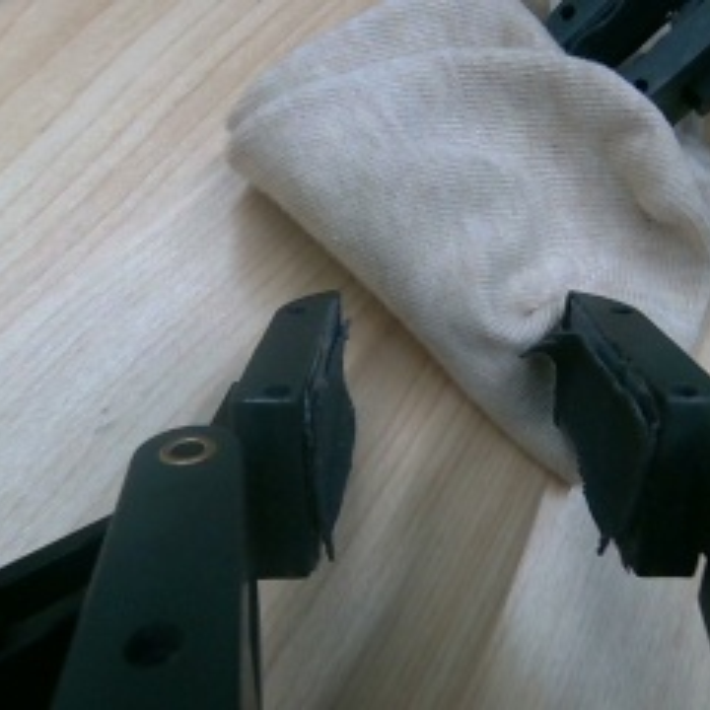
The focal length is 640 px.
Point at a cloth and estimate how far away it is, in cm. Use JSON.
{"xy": [480, 170], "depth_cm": 10.2}
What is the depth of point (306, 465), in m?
0.074
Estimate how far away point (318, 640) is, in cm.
9.3
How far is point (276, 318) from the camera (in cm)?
9.3
